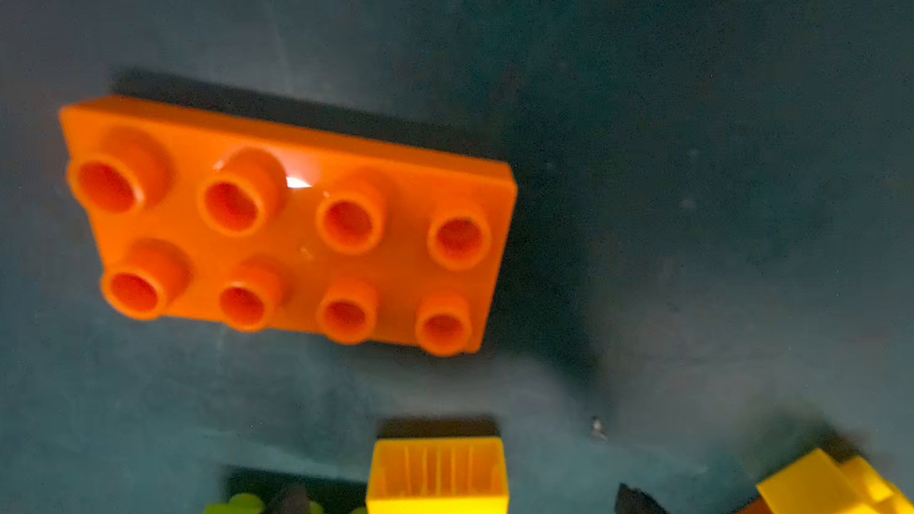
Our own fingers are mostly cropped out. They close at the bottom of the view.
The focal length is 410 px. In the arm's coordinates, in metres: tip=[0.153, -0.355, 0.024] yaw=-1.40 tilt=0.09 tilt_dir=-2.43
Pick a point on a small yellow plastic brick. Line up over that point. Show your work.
Small yellow plastic brick: at (437, 499)
Spot straight below the gripper: (465, 512)
Gap right in the image ≈ -0.005 m
Gap up in the image ≈ 0.011 m
Image right, in the arm's axes = (cos(yaw), sin(yaw)) = (cos(-1.40), sin(-1.40)) = (0.170, -0.985)
Image up, in the arm's axes = (-sin(yaw), cos(yaw)) = (0.985, 0.170)
Move = gap right * image right + gap up * image up = -0.005 * (0.170, -0.985) + 0.011 * (0.985, 0.170) = (0.010, 0.007) m
Target = tip + move = (0.153, -0.355) + (0.010, 0.007) = (0.163, -0.348) m
Distance to move = sqrt(0.010^2 + 0.007^2) = 0.012 m
Lined up before moving (within 0.02 m)? 0.012 < 0.02, so yes
